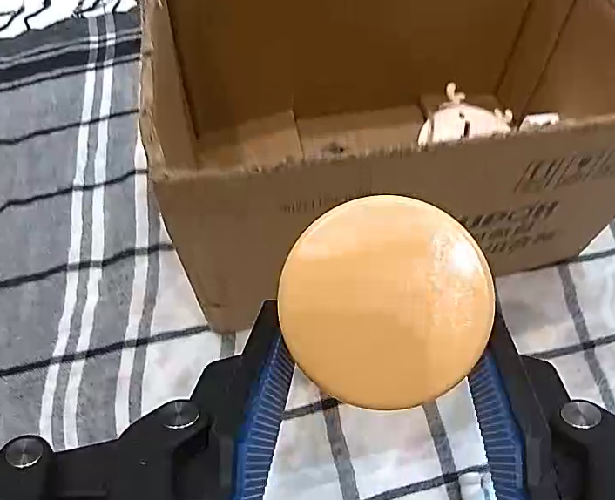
Where along the depth axis is the surface at (447, 233), counting from the camera? In mm, please. Digits only.
Answer: 96
How far do you reckon the surface at (530, 461) is from the surface at (14, 55)? In mm, please. Digits only.
Answer: 487
What's the range from the camera to the surface at (306, 126)? In mm, please. Digits only.
Answer: 354
What distance separates the surface at (530, 461) from the camera? In mm, please. Digits only.
Answer: 73
What's nearer the camera in this picture, the surface at (429, 16) or the surface at (236, 184)?
Answer: surface at (236, 184)
